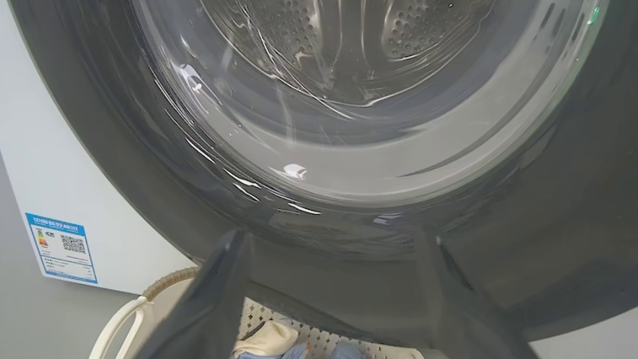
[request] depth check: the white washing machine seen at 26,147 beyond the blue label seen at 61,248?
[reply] No.
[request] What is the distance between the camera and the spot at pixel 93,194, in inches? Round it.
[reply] 17 inches.
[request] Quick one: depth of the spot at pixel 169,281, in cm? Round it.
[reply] 43 centimetres.
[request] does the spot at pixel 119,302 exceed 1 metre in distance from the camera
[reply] No.
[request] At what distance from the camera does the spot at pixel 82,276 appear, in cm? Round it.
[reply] 52 centimetres.
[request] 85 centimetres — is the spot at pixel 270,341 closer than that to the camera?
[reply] Yes.
